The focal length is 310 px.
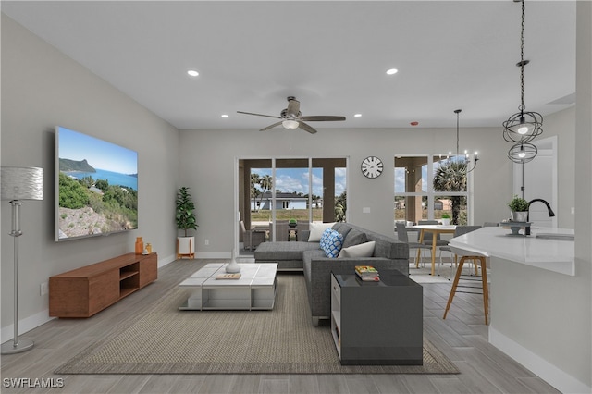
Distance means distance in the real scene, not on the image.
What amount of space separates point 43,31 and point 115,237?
249cm

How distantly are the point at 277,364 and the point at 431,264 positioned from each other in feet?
14.0

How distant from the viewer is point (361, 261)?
2.89 metres

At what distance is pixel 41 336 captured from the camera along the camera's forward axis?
276 cm

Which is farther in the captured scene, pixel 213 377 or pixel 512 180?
pixel 512 180

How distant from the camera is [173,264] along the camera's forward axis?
235 inches

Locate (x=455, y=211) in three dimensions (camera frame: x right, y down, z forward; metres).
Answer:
(3.50, 0.31, 6.80)

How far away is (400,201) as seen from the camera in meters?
6.80

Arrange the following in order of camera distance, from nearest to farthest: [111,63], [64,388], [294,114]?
[64,388]
[111,63]
[294,114]

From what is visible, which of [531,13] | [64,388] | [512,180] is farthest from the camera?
[512,180]

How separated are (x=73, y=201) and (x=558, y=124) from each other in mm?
7651

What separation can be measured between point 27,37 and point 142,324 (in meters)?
2.90

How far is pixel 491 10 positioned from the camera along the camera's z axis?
2604mm

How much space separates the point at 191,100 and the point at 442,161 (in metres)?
5.25

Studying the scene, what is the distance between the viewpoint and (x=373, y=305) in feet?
7.29

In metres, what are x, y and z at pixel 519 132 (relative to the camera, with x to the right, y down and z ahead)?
(2.17, -0.62, 3.01)

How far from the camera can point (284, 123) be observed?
15.3 feet

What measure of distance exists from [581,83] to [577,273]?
3.59ft

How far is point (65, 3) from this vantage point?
2520 mm

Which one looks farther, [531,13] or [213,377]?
[531,13]

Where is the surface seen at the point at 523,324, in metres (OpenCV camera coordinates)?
(1.65, 0.92, 2.25)

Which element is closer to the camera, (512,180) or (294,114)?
(294,114)

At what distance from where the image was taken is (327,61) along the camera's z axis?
351cm
